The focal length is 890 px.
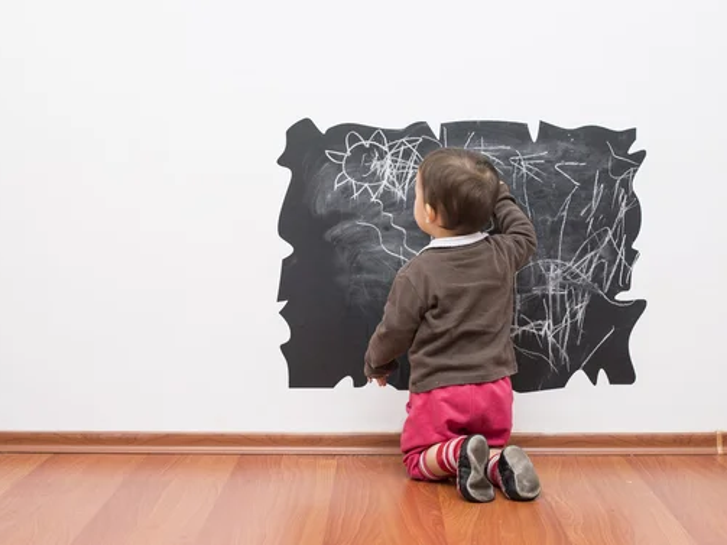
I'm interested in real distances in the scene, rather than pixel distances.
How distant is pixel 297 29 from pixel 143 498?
1.06 meters

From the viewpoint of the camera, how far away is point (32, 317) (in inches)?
81.4

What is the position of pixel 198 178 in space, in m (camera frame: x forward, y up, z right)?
(2.01, 0.21, -0.37)

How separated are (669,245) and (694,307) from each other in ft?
0.51

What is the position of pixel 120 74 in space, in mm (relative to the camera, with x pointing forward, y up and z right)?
(1985, 445, -546)

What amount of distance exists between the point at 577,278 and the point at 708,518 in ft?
1.92

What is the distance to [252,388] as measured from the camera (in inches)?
81.7

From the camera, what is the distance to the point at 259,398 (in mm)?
2077

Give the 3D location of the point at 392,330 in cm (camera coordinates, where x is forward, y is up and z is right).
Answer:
(188, -12, 6)

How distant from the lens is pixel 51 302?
2061 millimetres

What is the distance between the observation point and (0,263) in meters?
2.06

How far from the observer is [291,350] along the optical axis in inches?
81.0

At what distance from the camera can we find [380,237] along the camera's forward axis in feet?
6.64

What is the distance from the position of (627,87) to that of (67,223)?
4.27 ft

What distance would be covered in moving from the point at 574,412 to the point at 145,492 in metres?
0.98

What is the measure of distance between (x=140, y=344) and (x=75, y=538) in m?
0.55

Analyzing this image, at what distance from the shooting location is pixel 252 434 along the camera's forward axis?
6.82ft

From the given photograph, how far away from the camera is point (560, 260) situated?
6.67ft
